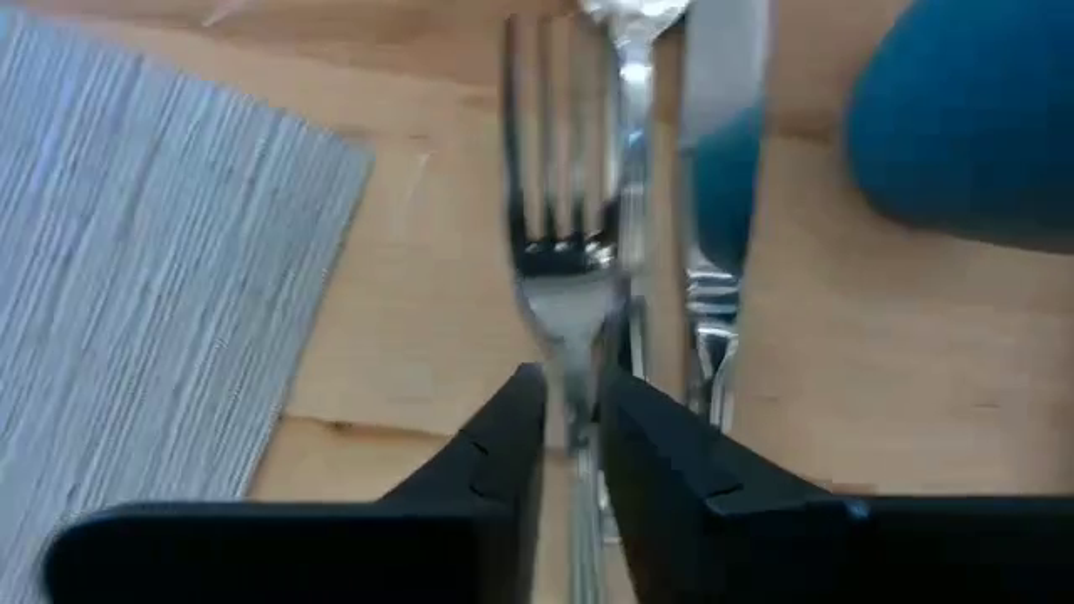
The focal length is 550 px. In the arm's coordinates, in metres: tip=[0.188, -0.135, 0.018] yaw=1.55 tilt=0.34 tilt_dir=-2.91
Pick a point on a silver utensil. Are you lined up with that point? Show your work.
Silver utensil: at (732, 153)
Spot straight below the gripper: (586, 376)
Offset right in the image: about 0.034 m
Offset up in the image: about 0.053 m
Image right, in the arm's axes = (cos(yaw), sin(yaw)) = (cos(1.55), sin(1.55)) = (0.021, 1.000)
Image up, in the arm's axes = (-sin(yaw), cos(yaw)) = (-1.000, 0.021)
Move = offset right * image right + offset up * image up = 0.034 * (0.021, 1.000) + 0.053 * (-1.000, 0.021) = (-0.052, 0.035) m
Goal = tip + move = (0.188, -0.135) + (-0.052, 0.035) = (0.136, -0.100) m
Length of the move = sqrt((-0.052)^2 + 0.035^2) = 0.063 m
Lined up (within 0.02 m)? 0.063 >= 0.02, so no
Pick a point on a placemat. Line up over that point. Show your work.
Placemat: at (180, 193)
Spot straight below the gripper: (586, 376)
Offset right in the image: about -0.102 m
Offset up in the image: about 0.044 m
Image right, in the arm's axes = (cos(yaw), sin(yaw)) = (cos(1.55), sin(1.55)) = (0.021, 1.000)
Image up, in the arm's axes = (-sin(yaw), cos(yaw)) = (-1.000, 0.021)
Move = offset right * image right + offset up * image up = -0.102 * (0.021, 1.000) + 0.044 * (-1.000, 0.021) = (-0.046, -0.101) m
Goal = tip + move = (0.188, -0.135) + (-0.046, -0.101) = (0.142, -0.236) m
Length of the move = sqrt((-0.046)^2 + (-0.101)^2) = 0.111 m
Already lined up (within 0.02 m)? 0.111 >= 0.02, so no
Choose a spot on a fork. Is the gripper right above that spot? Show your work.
Fork: at (573, 279)
Spot straight below the gripper: (586, 376)
Offset right in the image: about -0.003 m
Offset up in the image: about 0.023 m
Image right, in the arm's axes = (cos(yaw), sin(yaw)) = (cos(1.55), sin(1.55)) = (0.021, 1.000)
Image up, in the arm's axes = (-sin(yaw), cos(yaw)) = (-1.000, 0.021)
Move = offset right * image right + offset up * image up = -0.003 * (0.021, 1.000) + 0.023 * (-1.000, 0.021) = (-0.023, -0.003) m
Goal = tip + move = (0.188, -0.135) + (-0.023, -0.003) = (0.165, -0.138) m
Length of the move = sqrt((-0.023)^2 + (-0.003)^2) = 0.023 m
Lined up (within 0.02 m)? 0.023 >= 0.02, so no
